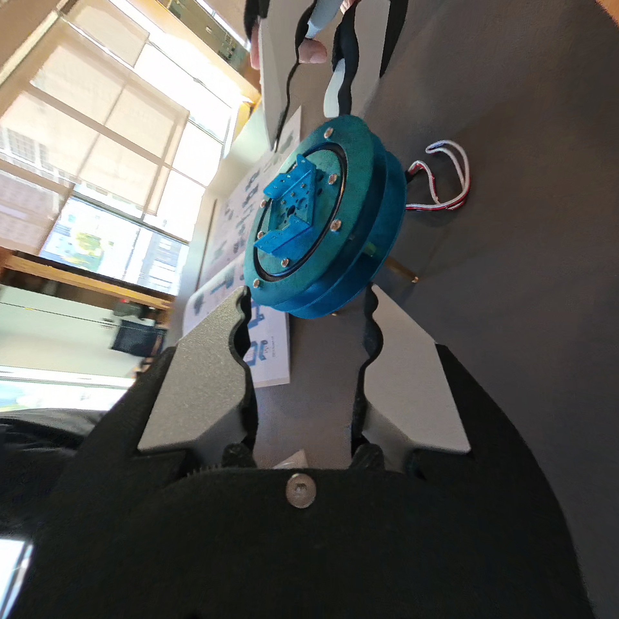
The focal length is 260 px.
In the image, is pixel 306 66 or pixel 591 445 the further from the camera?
pixel 306 66

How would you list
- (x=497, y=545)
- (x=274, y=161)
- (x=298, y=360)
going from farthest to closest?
(x=274, y=161)
(x=298, y=360)
(x=497, y=545)

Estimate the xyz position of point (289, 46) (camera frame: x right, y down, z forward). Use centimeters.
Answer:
(-1.2, -15.3, 15.1)

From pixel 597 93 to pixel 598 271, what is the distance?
9.0 centimetres

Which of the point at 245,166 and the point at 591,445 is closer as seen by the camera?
the point at 591,445

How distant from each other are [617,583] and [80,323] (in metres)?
4.478

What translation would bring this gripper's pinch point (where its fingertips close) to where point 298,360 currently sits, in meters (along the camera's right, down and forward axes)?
(-0.010, 0.061, 0.084)

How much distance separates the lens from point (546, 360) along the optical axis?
0.111 metres

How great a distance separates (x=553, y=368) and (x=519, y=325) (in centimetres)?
2.2

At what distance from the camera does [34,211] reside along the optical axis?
281.4 cm

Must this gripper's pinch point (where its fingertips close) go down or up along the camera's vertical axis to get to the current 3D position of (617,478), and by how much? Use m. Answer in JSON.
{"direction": "down", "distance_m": 0.073}

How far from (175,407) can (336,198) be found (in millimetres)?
114

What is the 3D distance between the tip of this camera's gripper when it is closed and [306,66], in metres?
0.477

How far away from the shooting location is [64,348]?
10.382 feet

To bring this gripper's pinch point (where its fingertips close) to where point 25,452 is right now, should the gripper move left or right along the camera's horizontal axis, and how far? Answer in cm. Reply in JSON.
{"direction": "left", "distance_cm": 68.0}

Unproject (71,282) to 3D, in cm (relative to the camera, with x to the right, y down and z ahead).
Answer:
(-257.2, -28.8, 280.9)

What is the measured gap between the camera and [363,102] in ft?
0.576

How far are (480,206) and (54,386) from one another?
12.176ft

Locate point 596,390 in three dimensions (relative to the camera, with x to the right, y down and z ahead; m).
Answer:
(0.109, 0.031, 0.098)

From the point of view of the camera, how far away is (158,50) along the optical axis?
4455 mm

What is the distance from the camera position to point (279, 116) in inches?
6.44

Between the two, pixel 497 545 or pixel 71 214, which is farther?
pixel 71 214

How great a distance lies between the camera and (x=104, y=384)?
2.760 m

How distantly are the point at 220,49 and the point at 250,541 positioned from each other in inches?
272.88

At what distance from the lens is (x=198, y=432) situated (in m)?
0.064

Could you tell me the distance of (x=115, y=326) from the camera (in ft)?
12.469

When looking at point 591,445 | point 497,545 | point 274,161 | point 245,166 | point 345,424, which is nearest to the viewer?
point 497,545
